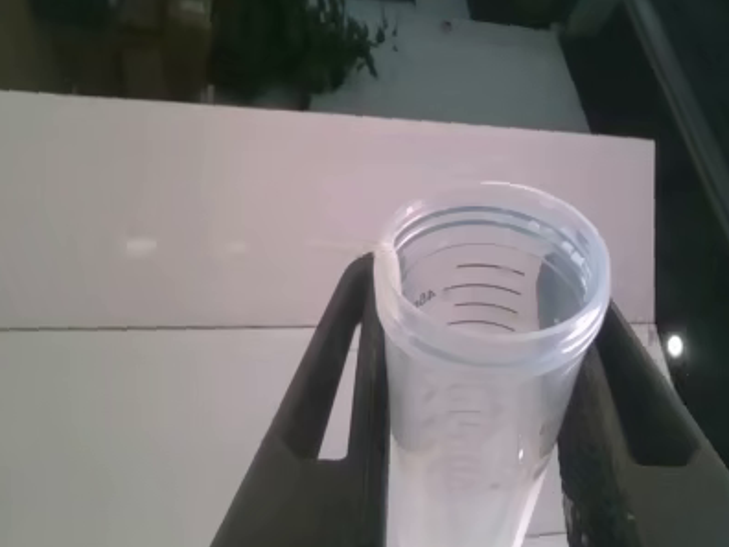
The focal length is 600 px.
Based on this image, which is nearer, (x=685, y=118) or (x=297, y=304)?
(x=297, y=304)

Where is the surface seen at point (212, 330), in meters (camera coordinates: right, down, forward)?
(-0.263, 0.101, 1.070)

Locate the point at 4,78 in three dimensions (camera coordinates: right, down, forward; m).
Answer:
(-1.454, -0.789, 2.586)

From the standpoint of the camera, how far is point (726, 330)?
11.051 ft

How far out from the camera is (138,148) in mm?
1107

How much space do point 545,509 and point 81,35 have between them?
328.7cm

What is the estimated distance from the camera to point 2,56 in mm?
2577

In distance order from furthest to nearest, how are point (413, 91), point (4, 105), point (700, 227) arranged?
point (413, 91)
point (700, 227)
point (4, 105)

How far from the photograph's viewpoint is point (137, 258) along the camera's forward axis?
42.35 inches

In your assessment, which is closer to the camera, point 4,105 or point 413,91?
point 4,105

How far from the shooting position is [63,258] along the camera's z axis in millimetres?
1054

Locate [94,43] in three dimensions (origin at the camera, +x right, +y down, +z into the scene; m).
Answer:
(-1.401, -1.201, 3.303)

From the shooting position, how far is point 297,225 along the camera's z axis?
1135 millimetres

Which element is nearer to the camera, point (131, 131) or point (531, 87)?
point (131, 131)

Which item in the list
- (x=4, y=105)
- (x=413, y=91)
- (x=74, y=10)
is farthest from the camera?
(x=413, y=91)

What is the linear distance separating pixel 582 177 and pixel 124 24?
2884 millimetres

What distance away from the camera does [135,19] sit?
335.9 centimetres

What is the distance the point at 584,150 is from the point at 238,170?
0.740 metres

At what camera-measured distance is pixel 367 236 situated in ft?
3.794

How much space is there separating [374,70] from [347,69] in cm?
29.4

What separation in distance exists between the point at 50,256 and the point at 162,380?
0.285 m

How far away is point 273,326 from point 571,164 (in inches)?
28.74

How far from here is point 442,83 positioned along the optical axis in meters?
4.366
